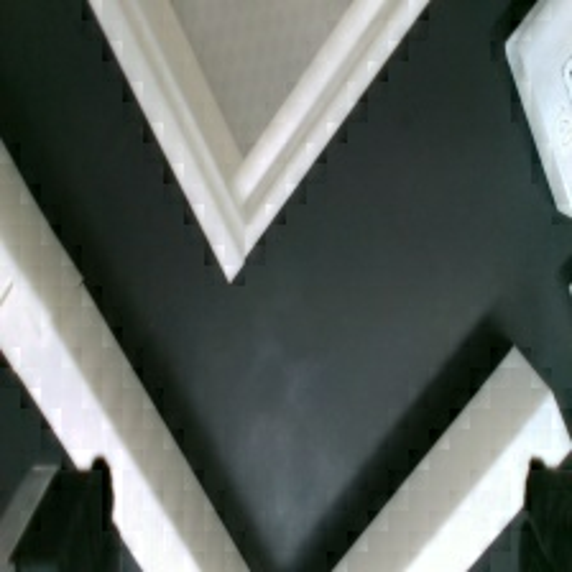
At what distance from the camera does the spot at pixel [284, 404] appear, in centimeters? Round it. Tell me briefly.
The spot at pixel [284, 404] appears at a camera distance of 21cm.
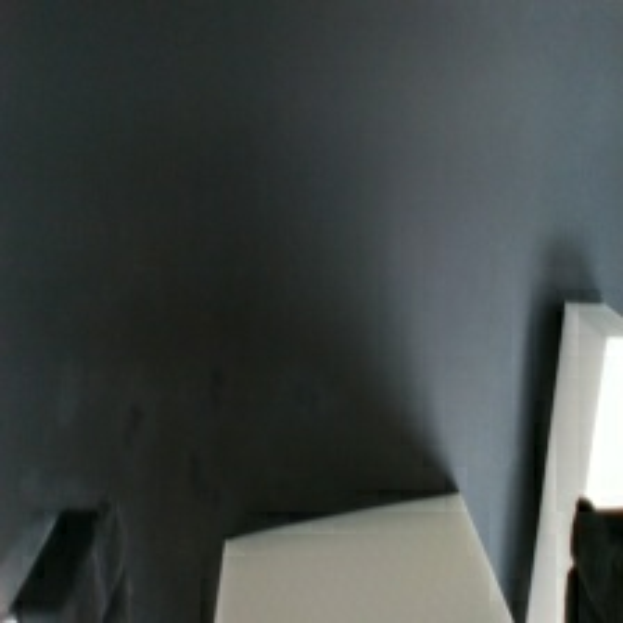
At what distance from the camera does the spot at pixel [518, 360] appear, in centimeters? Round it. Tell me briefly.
The spot at pixel [518, 360] appears at a camera distance of 22cm.
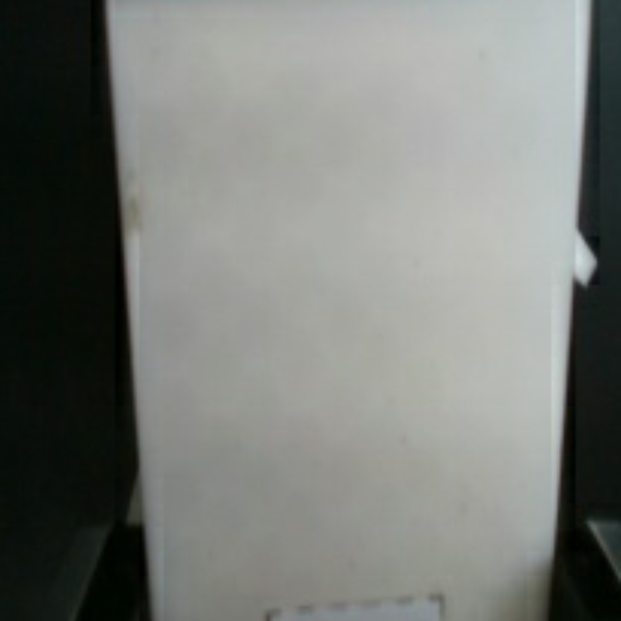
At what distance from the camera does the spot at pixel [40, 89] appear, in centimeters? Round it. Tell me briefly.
The spot at pixel [40, 89] appears at a camera distance of 20cm.
